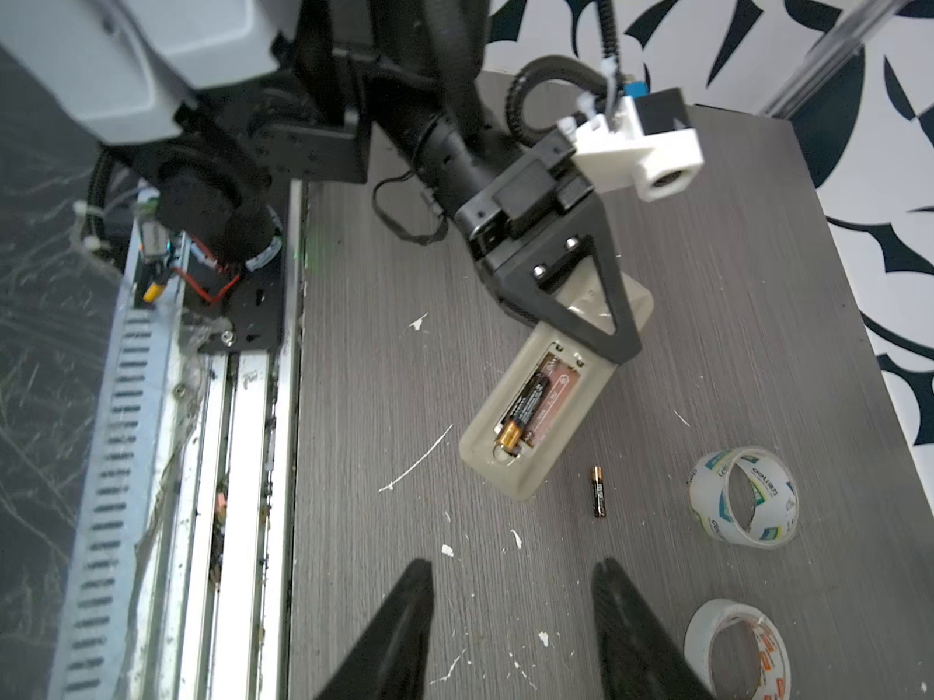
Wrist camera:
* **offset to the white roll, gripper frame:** 0.166 m to the right / 0.274 m down / 0.134 m forward.
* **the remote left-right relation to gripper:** Right.
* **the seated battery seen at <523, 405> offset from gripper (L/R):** 0.007 m to the right.
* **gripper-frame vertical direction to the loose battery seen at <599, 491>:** Down.
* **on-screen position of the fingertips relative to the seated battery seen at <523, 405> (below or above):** Below.
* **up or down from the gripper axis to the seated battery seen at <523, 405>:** Down.
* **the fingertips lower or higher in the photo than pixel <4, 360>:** Lower.
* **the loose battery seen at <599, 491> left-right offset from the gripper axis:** 0.082 m to the right.
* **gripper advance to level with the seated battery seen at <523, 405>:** 0.114 m.
